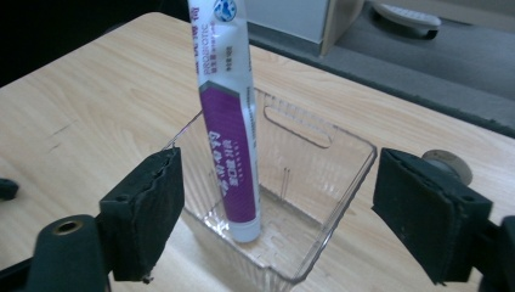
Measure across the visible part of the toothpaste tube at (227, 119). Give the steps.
Actual size ~ 3.5 cm
Edges: (205, 122), (254, 116)
Apparent size = sqrt((254 - 205)**2 + (122 - 116)**2) = 49 px
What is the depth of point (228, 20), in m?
0.146
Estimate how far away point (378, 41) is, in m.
1.499
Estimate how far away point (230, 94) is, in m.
0.171
